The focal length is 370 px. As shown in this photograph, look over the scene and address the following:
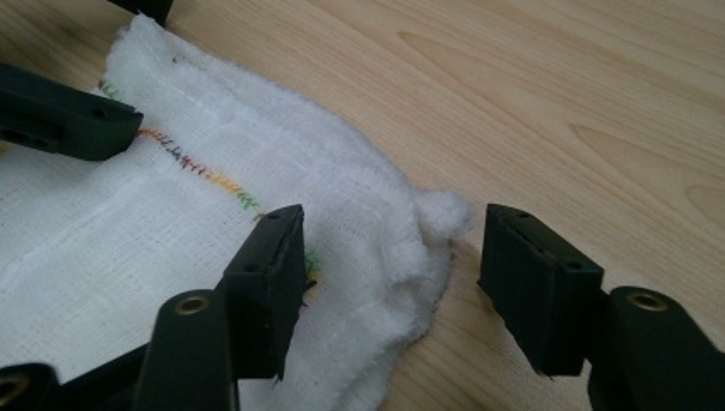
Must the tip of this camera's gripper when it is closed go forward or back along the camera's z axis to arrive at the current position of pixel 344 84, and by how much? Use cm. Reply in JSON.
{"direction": "forward", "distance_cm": 3.1}

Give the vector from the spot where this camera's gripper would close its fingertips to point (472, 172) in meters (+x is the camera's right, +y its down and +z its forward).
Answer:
(0.028, -0.018, 0.011)

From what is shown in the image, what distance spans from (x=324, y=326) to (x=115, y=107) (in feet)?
0.30

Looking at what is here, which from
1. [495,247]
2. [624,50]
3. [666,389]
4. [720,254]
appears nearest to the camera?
[666,389]

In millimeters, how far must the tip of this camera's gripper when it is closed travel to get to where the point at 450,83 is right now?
65

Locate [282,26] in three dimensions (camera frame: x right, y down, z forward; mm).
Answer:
(-34, -77, 159)

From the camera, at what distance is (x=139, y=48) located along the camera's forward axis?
0.422 feet

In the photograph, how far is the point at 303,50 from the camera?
15.2cm

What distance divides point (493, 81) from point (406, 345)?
10.1 cm

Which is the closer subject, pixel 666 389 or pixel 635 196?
pixel 666 389

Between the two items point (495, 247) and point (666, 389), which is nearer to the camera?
point (666, 389)

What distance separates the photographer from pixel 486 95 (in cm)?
13.7

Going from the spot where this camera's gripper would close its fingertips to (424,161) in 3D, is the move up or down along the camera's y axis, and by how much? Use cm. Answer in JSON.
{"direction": "up", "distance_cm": 2.1}

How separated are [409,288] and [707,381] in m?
0.06

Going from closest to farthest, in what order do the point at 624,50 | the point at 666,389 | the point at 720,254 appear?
the point at 666,389, the point at 720,254, the point at 624,50

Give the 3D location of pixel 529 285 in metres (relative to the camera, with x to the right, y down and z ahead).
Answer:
(0.033, 0.016, 0.073)

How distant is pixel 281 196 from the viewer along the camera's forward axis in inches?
3.82

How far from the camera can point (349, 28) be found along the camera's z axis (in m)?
0.16

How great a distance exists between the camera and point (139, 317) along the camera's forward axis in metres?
0.09

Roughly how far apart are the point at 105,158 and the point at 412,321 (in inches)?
4.02

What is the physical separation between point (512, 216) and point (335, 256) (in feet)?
0.14

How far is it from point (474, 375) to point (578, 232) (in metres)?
0.05

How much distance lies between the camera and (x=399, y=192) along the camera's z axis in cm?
9.3

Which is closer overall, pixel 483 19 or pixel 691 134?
pixel 691 134

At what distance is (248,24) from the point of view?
0.528 feet

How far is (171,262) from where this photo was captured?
90 millimetres

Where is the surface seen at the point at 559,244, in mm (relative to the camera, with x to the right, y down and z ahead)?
(39, 8, 72)
